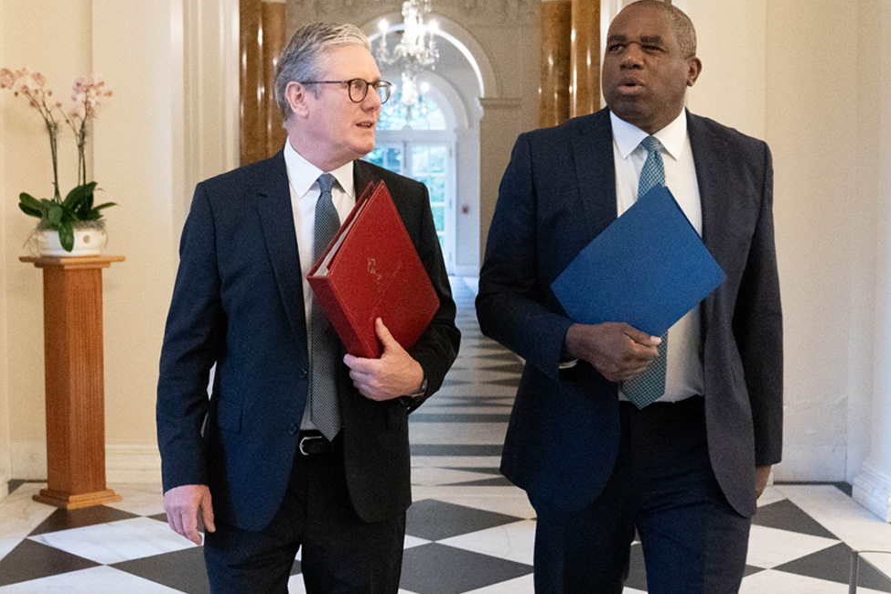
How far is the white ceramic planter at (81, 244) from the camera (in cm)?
500.4
